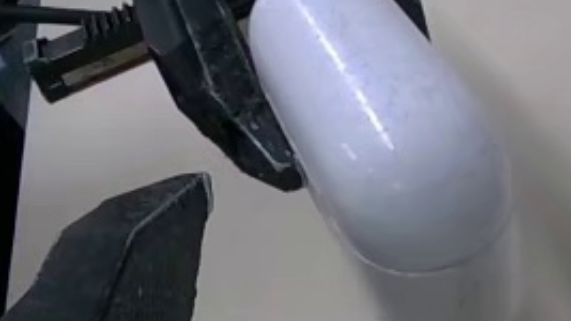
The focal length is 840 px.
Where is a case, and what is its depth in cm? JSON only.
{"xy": [388, 155], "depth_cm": 8.8}
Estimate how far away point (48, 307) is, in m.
0.07
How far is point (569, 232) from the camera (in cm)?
28.3
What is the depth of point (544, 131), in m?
0.32
